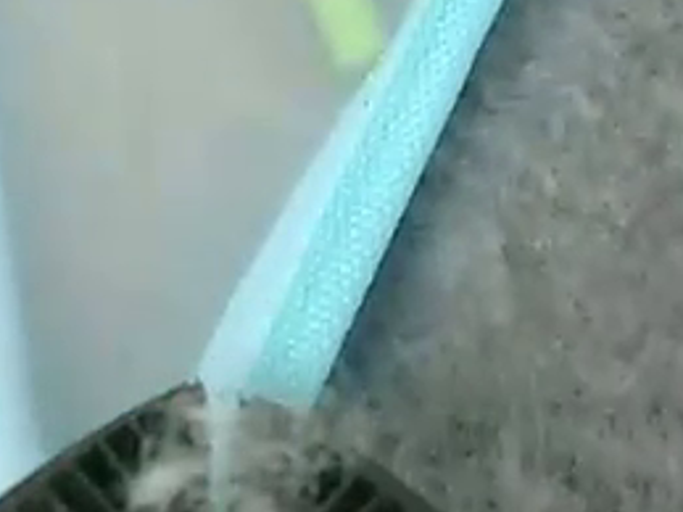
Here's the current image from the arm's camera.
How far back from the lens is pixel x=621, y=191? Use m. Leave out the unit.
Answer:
0.181
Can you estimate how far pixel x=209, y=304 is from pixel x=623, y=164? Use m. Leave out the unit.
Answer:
0.069
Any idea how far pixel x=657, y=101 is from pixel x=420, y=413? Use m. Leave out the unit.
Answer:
0.063
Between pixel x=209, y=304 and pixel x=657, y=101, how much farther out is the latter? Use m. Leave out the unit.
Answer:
0.032
